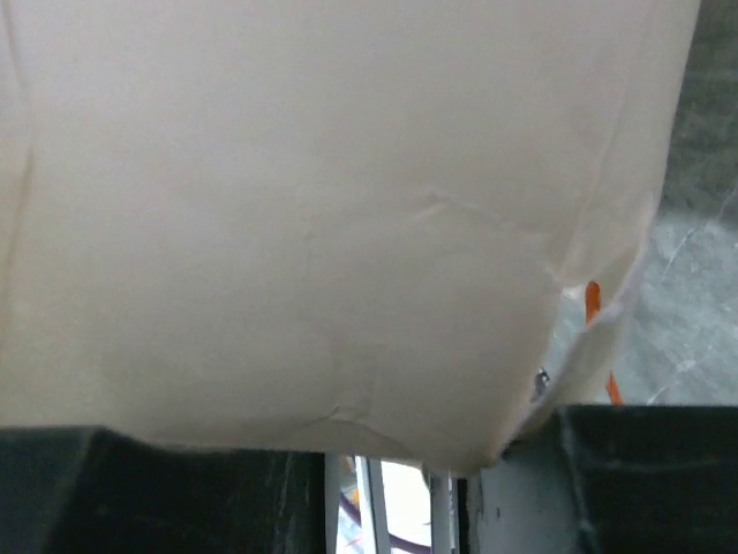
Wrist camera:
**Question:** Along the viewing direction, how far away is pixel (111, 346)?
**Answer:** Approximately 65 millimeters.

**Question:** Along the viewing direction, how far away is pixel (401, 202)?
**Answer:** Approximately 62 millimeters.

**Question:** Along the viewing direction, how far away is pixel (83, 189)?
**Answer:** Approximately 62 millimeters.

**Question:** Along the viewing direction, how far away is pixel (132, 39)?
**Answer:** Approximately 59 millimeters.

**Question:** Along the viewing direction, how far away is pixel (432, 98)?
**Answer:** Approximately 60 millimeters.

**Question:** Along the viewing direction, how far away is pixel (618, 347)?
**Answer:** Approximately 198 millimeters.

